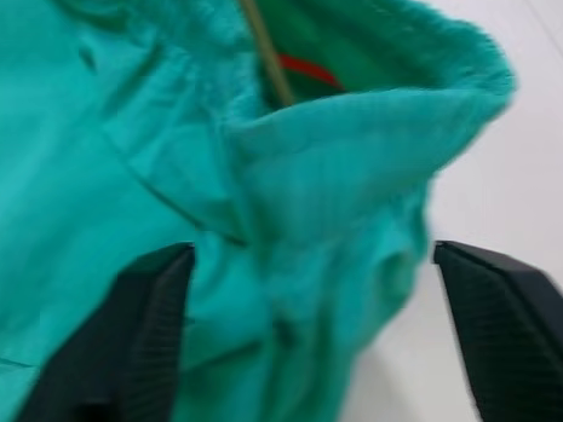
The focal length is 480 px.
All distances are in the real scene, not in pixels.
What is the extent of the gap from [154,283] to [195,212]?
0.147 feet

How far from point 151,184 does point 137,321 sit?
61 mm

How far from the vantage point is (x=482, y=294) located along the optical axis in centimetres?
8.5

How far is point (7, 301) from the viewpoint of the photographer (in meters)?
0.110

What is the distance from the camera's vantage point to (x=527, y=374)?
0.234ft

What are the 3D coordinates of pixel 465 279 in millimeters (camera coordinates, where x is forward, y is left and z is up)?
(92, -35, -13)

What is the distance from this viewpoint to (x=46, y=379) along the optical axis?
6.2cm

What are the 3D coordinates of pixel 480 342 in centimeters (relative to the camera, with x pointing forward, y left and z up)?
(8.6, -3.5, -2.4)

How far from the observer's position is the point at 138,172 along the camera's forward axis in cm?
12.5

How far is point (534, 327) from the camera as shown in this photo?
0.070 meters

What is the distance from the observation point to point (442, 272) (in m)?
0.100

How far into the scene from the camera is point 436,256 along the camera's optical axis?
98 mm

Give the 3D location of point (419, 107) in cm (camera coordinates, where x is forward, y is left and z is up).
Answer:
(8.8, -2.5, 1.9)

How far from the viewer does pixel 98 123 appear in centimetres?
12.9
